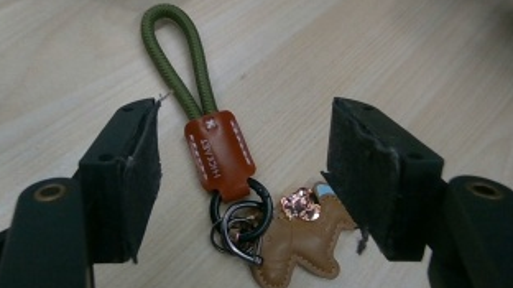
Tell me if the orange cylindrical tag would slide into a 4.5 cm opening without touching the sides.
yes
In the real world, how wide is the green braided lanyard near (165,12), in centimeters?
about 2.5 cm
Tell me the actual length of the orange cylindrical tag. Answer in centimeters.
about 3.9 cm
